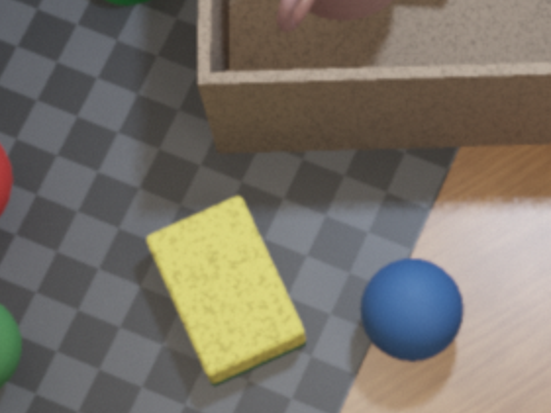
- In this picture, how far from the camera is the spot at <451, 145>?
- 1.43 meters
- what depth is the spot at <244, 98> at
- 1.35 meters
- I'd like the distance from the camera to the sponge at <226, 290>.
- 1.38 meters
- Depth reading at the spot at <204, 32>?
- 1.34 meters
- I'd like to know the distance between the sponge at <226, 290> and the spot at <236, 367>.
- 0.05 meters
